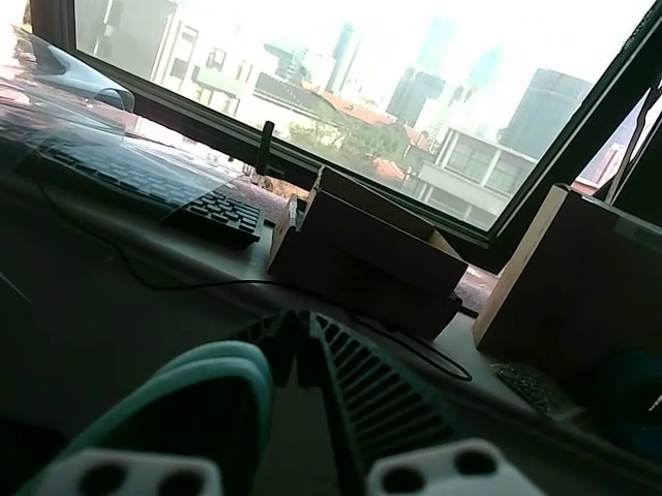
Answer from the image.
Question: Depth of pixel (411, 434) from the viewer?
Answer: 3.5 inches or so.

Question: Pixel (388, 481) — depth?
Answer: 3.1 inches from the camera.

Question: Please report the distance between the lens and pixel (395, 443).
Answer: Estimated at 3.4 inches.

